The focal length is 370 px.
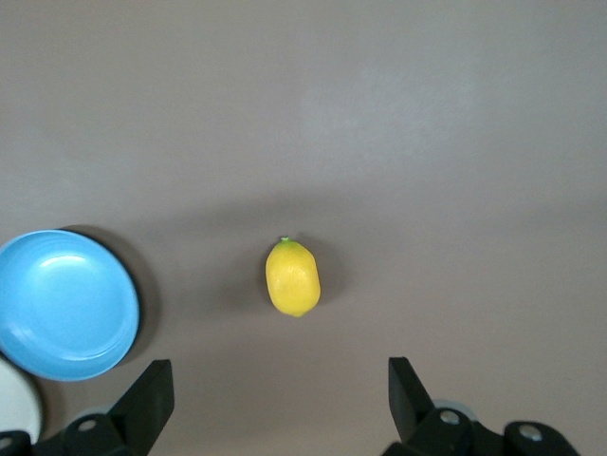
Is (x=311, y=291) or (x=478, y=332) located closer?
(x=311, y=291)

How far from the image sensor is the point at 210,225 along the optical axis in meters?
0.449

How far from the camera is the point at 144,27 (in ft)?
1.355

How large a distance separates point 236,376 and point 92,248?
0.243 metres

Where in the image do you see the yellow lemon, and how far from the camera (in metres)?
(293, 276), 0.392 metres

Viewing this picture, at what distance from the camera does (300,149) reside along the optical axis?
16.84 inches

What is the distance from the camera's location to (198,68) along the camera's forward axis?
0.418 m

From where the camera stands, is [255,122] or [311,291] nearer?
[311,291]

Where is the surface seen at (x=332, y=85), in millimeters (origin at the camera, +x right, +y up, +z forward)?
(30, 162, 413)

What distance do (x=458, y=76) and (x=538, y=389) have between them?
0.399 meters

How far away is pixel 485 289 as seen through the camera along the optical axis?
44.4cm

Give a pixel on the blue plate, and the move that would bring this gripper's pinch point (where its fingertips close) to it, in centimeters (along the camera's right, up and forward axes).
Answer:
(64, 304), offset (-29.7, -3.6, 30.1)

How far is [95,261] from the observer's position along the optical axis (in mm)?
453

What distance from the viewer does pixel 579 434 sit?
0.470 metres

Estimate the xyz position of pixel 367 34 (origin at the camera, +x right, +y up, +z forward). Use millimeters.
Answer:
(68, 215, 402)

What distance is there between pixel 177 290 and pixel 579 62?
53.2cm

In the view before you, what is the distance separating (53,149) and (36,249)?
0.125m

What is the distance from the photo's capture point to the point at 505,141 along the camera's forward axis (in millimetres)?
413

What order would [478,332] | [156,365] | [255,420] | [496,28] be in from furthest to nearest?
[255,420]
[478,332]
[496,28]
[156,365]
